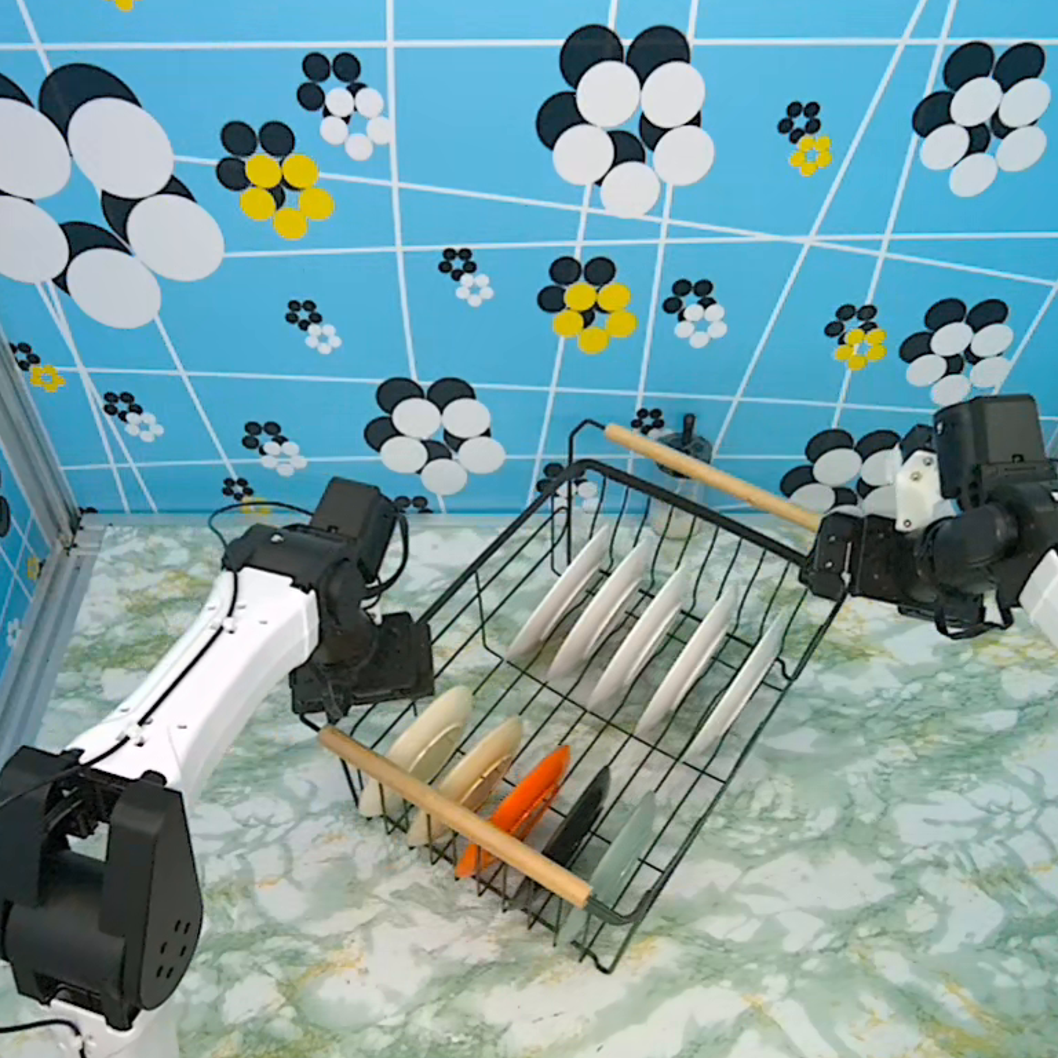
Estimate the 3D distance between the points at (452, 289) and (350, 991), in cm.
68.0
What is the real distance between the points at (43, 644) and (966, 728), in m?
1.001
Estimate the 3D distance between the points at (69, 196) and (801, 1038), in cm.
99.3
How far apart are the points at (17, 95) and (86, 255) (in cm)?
14.9
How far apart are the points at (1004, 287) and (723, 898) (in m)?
0.670
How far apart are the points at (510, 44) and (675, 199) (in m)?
0.207
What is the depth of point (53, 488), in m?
1.203
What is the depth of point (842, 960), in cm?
88.8
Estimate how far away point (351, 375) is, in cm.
111.6
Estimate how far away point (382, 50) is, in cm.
86.1
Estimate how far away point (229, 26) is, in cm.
84.1
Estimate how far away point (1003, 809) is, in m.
0.980
